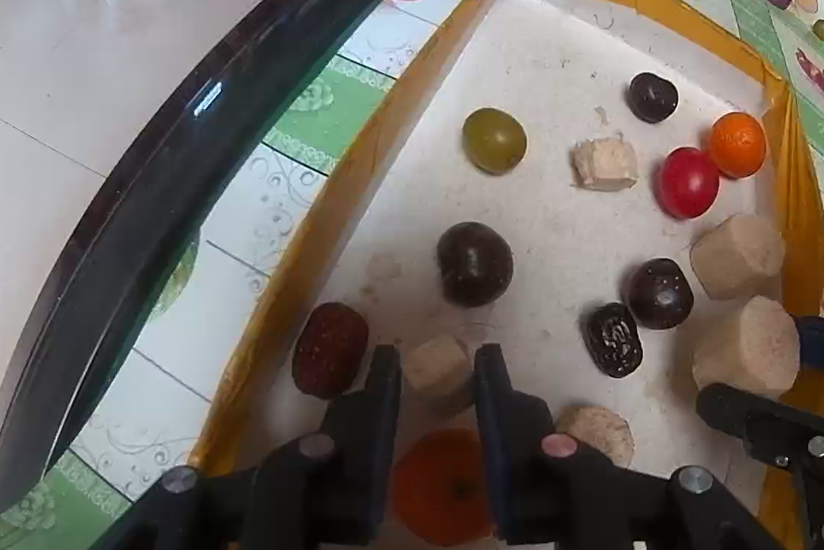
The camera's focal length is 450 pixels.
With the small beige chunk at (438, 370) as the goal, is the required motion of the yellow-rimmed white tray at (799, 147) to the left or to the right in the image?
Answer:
Left.
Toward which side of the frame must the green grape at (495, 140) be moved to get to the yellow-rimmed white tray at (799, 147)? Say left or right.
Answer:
Right.
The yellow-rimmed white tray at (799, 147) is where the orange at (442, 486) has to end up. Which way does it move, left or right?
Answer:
Right.
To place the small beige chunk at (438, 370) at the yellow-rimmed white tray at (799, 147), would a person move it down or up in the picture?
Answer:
Up.
